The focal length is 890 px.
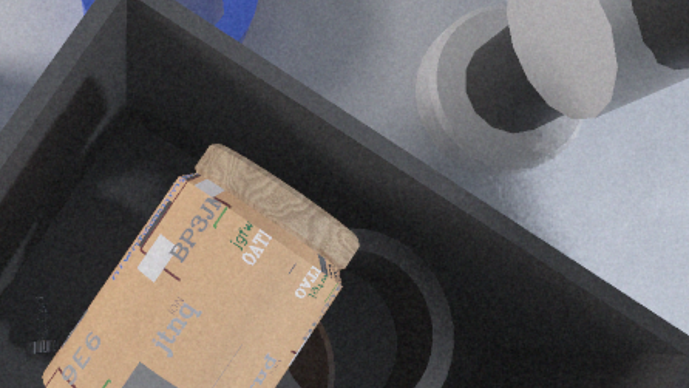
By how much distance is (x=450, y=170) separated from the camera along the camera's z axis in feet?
2.023

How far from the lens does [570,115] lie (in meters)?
0.461

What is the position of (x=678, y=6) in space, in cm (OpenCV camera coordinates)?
(14.0, -7.9, 38.1)

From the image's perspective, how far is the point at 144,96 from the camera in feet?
1.629

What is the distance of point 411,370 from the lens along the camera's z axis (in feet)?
1.439

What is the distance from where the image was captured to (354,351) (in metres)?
0.579

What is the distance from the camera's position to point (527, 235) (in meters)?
0.384

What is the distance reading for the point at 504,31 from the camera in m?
0.545

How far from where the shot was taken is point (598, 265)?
63.3 centimetres

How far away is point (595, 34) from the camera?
0.416 m

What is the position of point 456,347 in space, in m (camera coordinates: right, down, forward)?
(0.074, 0.102, 0.596)

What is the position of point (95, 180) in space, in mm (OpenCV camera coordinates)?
(-158, -9, 555)
